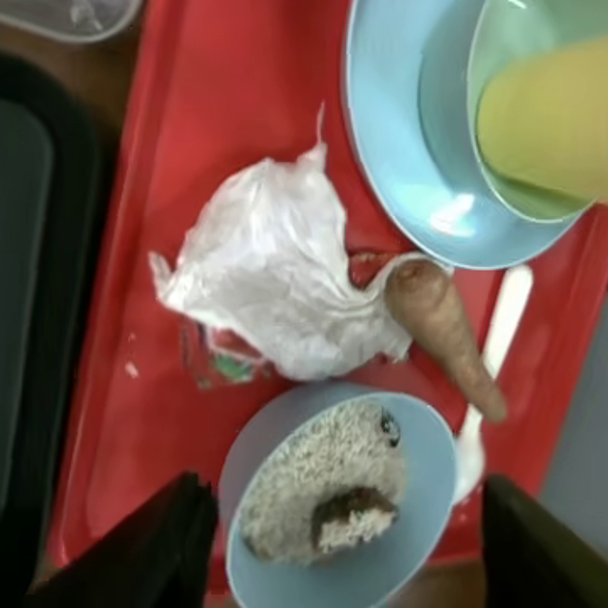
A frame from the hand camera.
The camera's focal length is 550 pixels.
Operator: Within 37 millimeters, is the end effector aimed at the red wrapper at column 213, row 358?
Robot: No.
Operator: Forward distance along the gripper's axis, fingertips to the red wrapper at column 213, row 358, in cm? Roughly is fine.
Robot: Estimated 13 centimeters.
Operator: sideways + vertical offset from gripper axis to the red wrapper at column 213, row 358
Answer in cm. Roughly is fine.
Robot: It's 6 centimeters to the left and 5 centimeters down in the gripper's frame.
